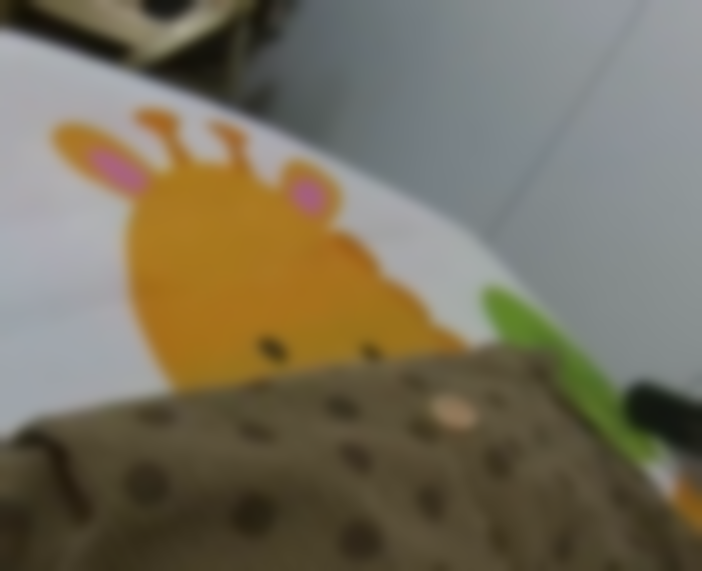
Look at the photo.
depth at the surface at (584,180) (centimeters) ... 94.0
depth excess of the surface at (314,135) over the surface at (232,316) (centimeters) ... 114.4
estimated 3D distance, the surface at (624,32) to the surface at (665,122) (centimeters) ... 15.2
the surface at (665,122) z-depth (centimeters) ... 84.7
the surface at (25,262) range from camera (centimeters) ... 26.8
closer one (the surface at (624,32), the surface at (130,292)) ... surface at (130,292)
